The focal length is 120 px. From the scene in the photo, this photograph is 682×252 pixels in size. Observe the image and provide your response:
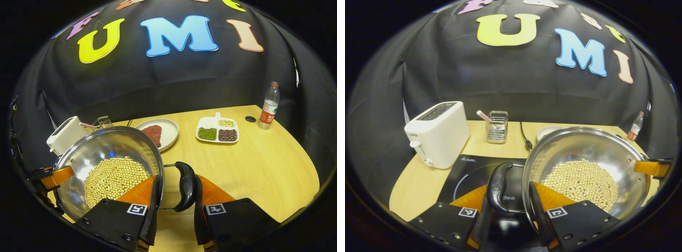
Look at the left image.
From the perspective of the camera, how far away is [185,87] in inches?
21.42

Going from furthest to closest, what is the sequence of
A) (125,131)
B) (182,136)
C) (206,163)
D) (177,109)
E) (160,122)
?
(177,109)
(160,122)
(182,136)
(206,163)
(125,131)

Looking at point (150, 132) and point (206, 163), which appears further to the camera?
point (150, 132)

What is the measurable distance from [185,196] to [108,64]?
0.674 m

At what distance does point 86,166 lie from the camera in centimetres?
22.7

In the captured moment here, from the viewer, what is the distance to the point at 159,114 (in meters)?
0.643

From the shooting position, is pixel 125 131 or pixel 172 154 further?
pixel 172 154

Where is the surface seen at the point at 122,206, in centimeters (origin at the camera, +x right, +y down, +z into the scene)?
(-3.8, 7.2, 6.2)

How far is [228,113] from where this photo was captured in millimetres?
523

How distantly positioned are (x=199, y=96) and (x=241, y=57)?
1.215 ft

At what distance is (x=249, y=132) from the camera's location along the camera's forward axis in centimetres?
37.4

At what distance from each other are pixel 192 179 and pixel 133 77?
0.574 m

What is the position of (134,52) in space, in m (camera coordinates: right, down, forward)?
(-0.176, -0.412, 0.427)

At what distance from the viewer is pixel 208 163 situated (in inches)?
11.87

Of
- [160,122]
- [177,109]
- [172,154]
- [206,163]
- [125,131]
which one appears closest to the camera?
[125,131]

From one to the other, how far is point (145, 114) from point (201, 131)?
1.178 feet

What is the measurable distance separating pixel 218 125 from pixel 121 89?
527 mm

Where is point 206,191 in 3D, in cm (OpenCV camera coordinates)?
(3.7, 7.4, 9.0)

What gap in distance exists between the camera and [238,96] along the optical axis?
54.7cm

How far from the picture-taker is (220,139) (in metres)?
0.361

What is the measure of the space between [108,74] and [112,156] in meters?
0.503

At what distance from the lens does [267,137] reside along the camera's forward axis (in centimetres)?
31.8

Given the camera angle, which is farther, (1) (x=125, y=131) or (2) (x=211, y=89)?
(2) (x=211, y=89)
